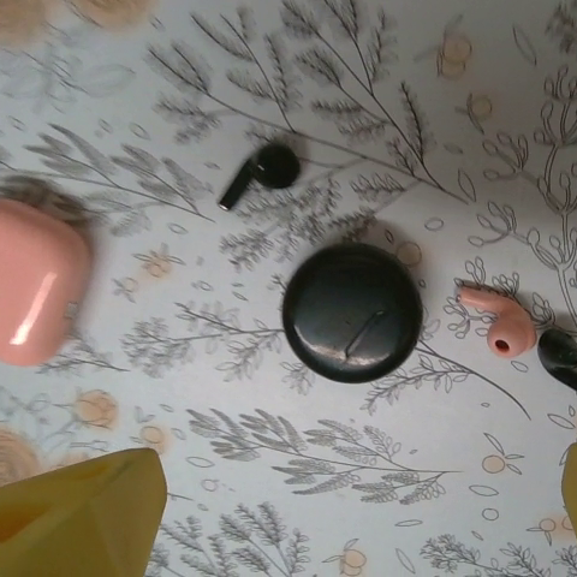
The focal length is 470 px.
Operator: my fingertips and the round black disc at pixel (352, 303): how far apart?
a: 4.7 inches
b: 7.6 inches
c: 2.8 inches
d: 1.7 inches
Robot: c: 2.8 inches
Operator: How much do the fingers need to go left or right to get in line with the pink case at pixel (30, 261)?
a: 4.5 inches left
b: 4.5 inches right
Robot: a: 4.5 inches left
Operator: What's the approach distance from the fingertips to the pink case at pixel (30, 261)?
a: 1.5 inches
b: 7.0 inches
c: 15.1 inches
d: 3.3 inches
Robot: d: 3.3 inches
Operator: In the wrist-mounted camera's picture, how far above or below the tool's aim does the pink case at pixel (30, 261) appear?
Robot: 0.4 inches up
